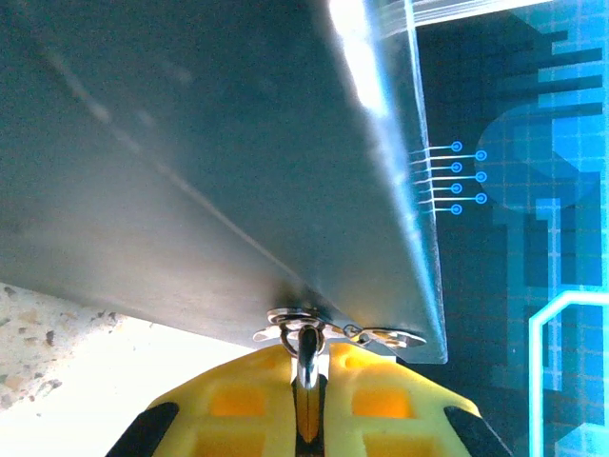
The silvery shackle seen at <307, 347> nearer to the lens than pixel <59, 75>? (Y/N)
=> N
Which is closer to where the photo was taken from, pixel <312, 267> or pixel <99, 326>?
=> pixel <312, 267>
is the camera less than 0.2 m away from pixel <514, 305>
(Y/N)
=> N
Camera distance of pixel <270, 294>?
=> 0.085 m
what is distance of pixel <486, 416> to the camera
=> 0.598 m
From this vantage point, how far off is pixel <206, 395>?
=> 0.065 m
